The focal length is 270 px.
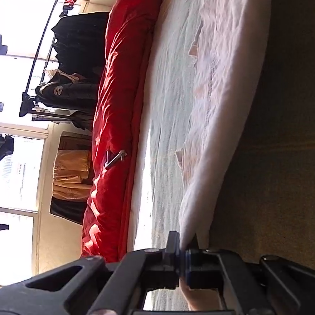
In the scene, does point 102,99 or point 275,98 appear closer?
point 275,98

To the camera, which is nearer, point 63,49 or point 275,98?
point 275,98

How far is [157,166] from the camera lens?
1.901 ft

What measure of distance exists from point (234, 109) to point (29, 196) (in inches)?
102.14

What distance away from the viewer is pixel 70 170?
1.864 metres

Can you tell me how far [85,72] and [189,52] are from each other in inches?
77.43

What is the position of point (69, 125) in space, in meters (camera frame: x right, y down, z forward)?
(-0.778, -0.284, 2.293)

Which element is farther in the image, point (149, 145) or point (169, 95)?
point (149, 145)

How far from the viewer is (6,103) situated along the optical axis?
93.68 inches

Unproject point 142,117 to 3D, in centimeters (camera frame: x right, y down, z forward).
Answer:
(-4.9, -12.7, 85.6)

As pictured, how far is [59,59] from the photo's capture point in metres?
2.206

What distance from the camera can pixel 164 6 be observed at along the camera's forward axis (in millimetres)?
882

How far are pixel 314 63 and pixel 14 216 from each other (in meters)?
2.661

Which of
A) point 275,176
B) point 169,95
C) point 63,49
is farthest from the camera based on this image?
point 63,49

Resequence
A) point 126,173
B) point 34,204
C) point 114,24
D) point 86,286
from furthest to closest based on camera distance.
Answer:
1. point 34,204
2. point 114,24
3. point 126,173
4. point 86,286

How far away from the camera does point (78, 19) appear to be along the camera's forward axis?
1723 mm

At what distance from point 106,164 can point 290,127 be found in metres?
0.788

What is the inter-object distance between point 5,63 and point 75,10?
3.011 ft

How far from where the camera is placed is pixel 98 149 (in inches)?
41.61

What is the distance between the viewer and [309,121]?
6.92 inches

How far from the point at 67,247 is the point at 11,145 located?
103.7 centimetres

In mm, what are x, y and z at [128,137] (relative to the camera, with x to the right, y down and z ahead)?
(-96, -67, 896)

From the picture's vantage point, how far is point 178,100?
504 millimetres
